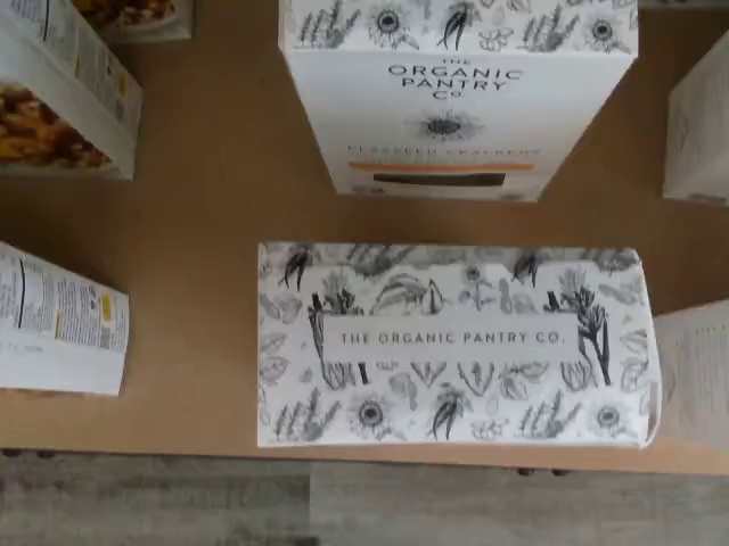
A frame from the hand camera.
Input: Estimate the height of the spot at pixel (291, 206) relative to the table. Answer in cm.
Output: approximately 0.0 cm
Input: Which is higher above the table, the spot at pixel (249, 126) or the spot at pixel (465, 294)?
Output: the spot at pixel (465, 294)
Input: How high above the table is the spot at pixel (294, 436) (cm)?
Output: approximately 18.1 cm
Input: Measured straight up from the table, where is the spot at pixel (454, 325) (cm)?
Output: approximately 18.9 cm
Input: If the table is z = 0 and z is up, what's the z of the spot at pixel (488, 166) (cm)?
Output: approximately 6.6 cm
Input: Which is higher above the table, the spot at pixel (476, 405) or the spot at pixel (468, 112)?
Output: the spot at pixel (476, 405)
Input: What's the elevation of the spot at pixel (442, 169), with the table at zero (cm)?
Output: approximately 6.1 cm
